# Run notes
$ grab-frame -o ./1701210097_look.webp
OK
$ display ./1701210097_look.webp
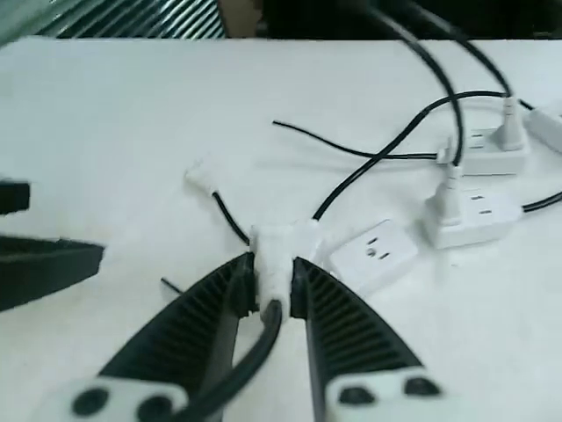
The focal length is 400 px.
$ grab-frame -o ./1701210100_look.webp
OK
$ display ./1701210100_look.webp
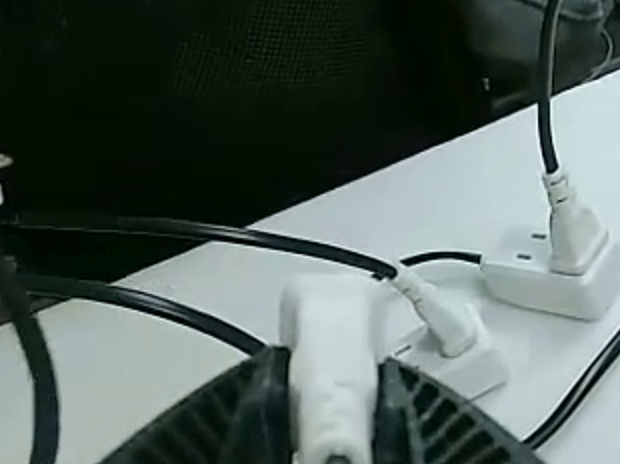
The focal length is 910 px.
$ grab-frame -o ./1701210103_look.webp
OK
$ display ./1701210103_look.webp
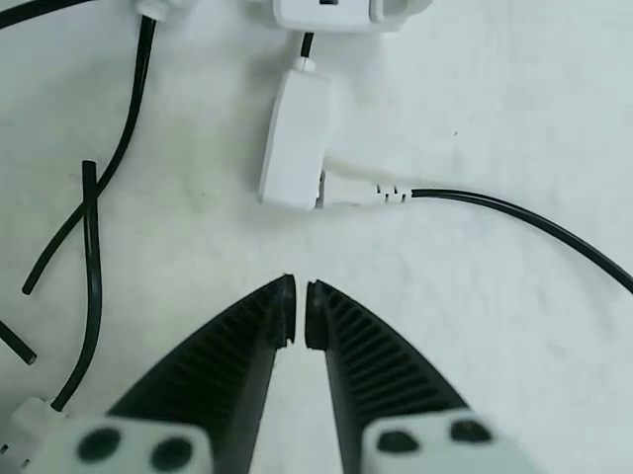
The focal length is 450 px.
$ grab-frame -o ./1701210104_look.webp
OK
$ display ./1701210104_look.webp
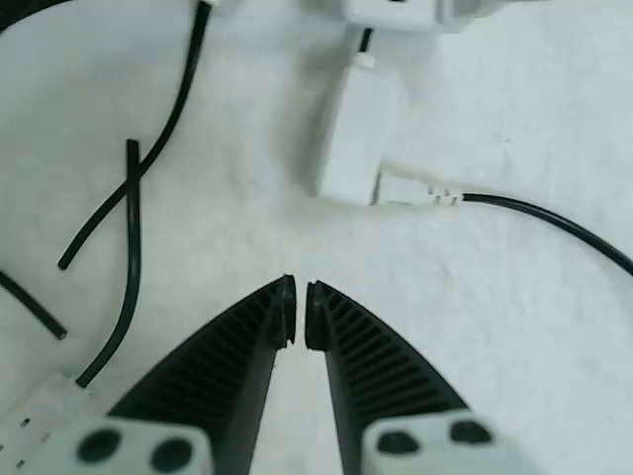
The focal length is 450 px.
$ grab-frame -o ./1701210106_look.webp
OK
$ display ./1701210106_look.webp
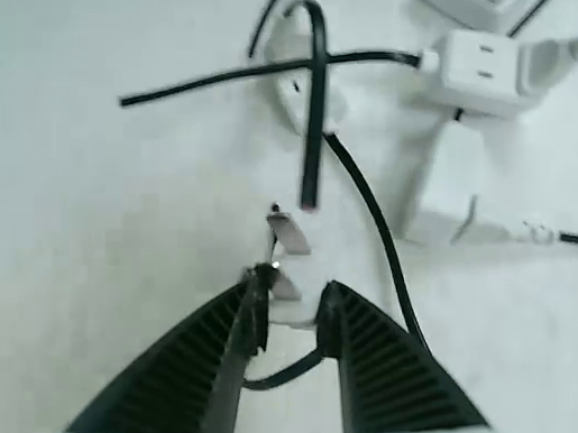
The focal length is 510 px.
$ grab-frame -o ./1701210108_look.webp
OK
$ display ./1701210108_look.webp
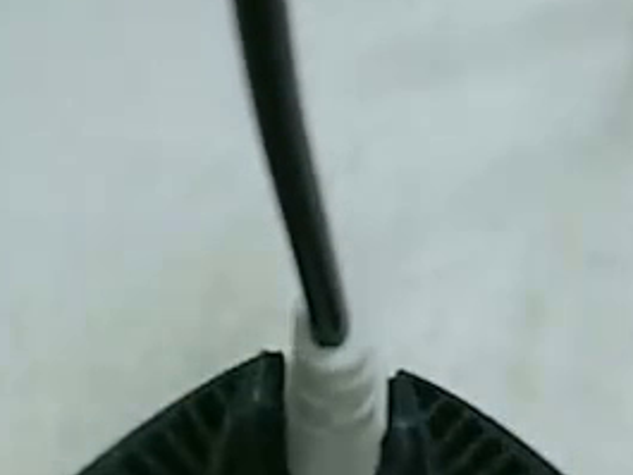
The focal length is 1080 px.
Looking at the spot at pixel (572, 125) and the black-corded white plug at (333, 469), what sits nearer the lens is the black-corded white plug at (333, 469).
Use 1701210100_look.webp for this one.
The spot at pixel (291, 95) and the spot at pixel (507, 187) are 24.7 centimeters apart.
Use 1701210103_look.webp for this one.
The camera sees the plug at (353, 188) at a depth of 17.0 centimeters.
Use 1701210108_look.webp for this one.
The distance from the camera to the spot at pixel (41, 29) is 36.3 centimeters.
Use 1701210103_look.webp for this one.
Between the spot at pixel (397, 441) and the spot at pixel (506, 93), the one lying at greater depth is the spot at pixel (506, 93).
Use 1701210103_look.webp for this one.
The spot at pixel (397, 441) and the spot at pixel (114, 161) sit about 16.7 centimeters from each other.
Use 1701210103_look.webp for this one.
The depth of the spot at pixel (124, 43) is 18.3 centimeters.
